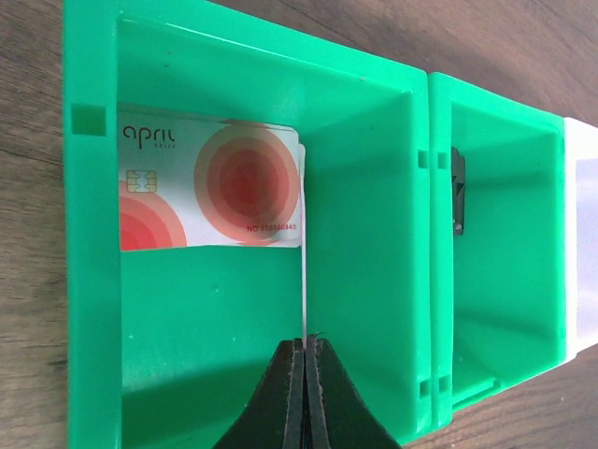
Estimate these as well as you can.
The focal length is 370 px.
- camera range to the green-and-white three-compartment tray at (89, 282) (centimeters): 8
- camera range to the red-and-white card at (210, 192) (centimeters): 16
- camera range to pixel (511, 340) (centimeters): 23
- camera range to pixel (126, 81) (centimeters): 12
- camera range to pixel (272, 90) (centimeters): 13
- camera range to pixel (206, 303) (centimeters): 17
